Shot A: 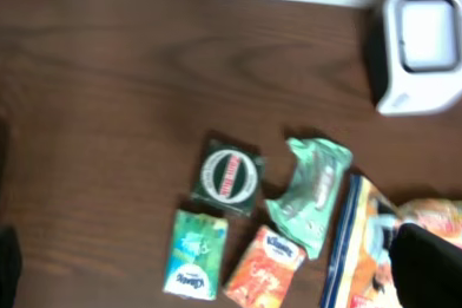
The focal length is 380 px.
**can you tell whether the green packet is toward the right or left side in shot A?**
right

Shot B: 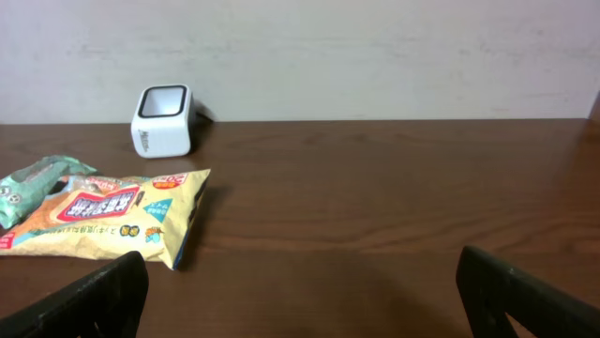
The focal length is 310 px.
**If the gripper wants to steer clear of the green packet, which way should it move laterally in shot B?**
right

